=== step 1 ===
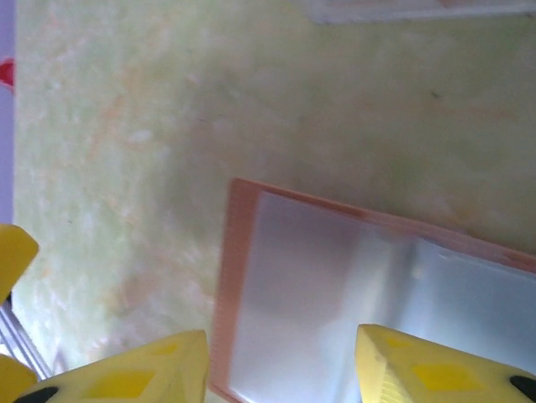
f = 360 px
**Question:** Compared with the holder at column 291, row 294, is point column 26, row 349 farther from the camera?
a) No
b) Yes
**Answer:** b) Yes

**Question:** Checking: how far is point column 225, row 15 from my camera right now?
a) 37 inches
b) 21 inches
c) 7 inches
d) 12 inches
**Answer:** c) 7 inches

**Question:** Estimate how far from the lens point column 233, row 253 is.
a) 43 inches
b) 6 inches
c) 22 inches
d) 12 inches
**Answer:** b) 6 inches

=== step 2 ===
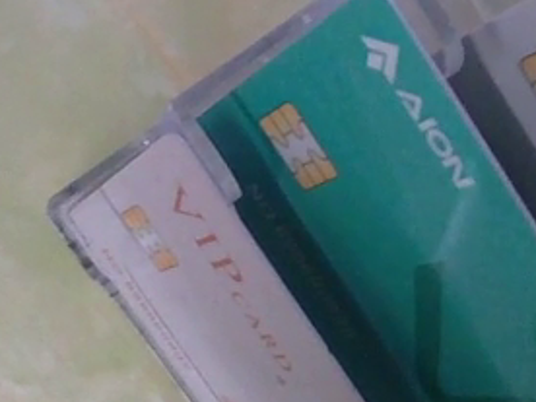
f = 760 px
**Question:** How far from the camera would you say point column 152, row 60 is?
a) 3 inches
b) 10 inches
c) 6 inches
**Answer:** c) 6 inches

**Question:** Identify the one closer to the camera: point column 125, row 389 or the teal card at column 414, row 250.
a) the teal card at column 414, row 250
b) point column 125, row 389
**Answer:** a) the teal card at column 414, row 250

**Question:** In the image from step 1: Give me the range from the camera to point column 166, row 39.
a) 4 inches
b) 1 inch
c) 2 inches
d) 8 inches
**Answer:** d) 8 inches

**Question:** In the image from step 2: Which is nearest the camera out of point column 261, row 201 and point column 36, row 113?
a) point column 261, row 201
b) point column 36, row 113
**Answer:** a) point column 261, row 201

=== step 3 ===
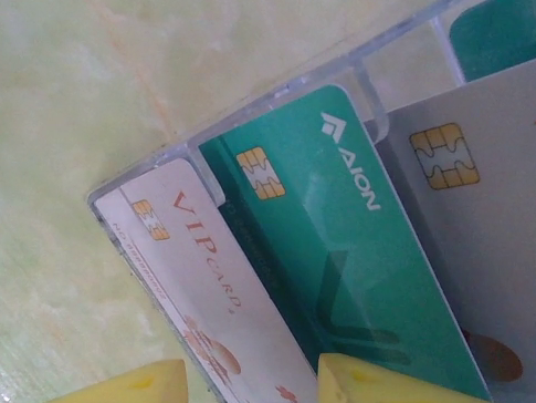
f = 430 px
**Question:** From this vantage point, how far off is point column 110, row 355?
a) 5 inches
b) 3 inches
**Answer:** a) 5 inches

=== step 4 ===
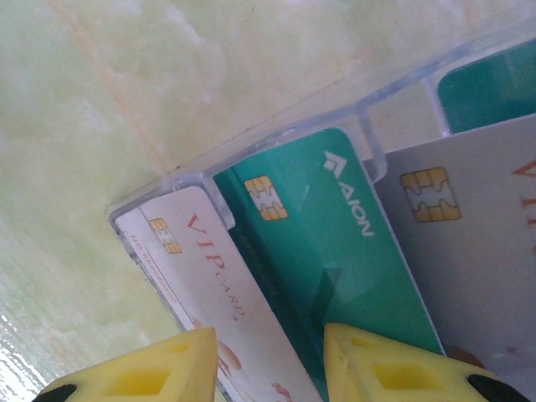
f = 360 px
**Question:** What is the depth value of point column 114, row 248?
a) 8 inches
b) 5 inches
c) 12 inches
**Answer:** b) 5 inches

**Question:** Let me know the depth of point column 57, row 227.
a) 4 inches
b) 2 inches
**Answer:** a) 4 inches

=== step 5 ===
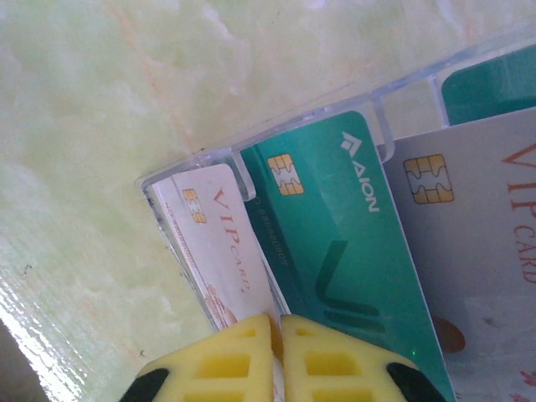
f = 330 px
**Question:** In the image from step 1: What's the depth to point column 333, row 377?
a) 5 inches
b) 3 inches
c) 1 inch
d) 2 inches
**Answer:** a) 5 inches

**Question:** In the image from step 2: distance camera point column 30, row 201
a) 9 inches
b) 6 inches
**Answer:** b) 6 inches

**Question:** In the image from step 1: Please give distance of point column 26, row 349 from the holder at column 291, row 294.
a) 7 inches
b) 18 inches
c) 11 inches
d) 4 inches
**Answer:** b) 18 inches

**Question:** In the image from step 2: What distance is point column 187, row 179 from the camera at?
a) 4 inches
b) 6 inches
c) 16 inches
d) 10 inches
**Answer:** a) 4 inches

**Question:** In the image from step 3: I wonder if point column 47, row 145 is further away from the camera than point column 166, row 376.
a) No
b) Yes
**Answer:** b) Yes

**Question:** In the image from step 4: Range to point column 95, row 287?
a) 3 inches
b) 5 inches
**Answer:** b) 5 inches

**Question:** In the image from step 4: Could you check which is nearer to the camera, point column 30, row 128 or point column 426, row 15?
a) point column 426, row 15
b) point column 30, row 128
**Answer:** b) point column 30, row 128

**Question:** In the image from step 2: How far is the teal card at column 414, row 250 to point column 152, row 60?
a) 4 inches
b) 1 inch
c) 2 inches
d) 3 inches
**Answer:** d) 3 inches

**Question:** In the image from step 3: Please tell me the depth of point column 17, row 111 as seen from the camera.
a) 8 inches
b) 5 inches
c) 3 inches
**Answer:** b) 5 inches

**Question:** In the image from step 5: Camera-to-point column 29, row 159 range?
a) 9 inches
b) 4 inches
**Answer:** b) 4 inches

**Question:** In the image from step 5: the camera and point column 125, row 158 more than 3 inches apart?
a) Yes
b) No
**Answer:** a) Yes

